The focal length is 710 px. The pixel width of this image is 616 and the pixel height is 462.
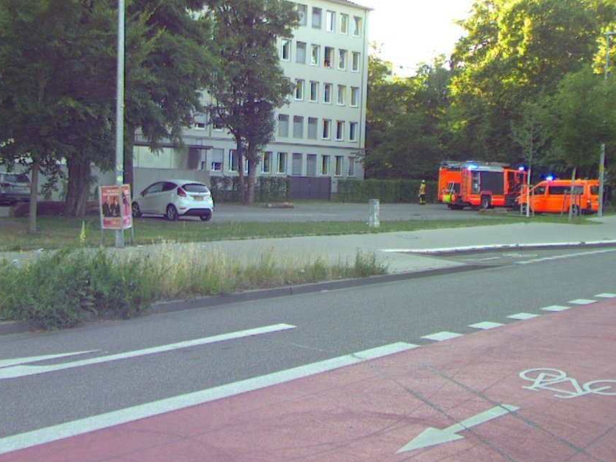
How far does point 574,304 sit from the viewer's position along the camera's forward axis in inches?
414

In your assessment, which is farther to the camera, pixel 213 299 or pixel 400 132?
pixel 400 132

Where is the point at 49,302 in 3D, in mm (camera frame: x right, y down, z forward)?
(-2823, 767, 7537)

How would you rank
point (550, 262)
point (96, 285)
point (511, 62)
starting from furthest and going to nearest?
point (511, 62) → point (550, 262) → point (96, 285)

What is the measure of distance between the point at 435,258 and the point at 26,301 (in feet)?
32.1

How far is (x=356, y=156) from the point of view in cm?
6995

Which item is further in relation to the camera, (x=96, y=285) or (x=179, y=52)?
(x=179, y=52)

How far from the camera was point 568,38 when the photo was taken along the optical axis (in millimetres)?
63189

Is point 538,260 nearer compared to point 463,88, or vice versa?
point 538,260

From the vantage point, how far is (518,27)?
63.5m

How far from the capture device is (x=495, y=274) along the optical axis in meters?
14.1

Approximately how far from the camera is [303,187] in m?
52.5

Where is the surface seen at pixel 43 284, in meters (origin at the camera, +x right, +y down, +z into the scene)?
(-3.00, 0.60, 7.79)

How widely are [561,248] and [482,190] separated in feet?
100

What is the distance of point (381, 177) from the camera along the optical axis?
5771 centimetres

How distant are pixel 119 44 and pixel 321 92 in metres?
52.8

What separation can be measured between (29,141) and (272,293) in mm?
7882

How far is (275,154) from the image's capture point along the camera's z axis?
62.3 meters

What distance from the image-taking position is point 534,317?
9.30 meters

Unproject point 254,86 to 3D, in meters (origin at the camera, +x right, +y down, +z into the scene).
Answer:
(-3.12, -7.99, 40.98)

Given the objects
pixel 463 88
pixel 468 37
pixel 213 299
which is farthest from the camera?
pixel 463 88

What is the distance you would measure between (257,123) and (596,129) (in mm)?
18671

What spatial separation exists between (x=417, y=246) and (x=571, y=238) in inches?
282
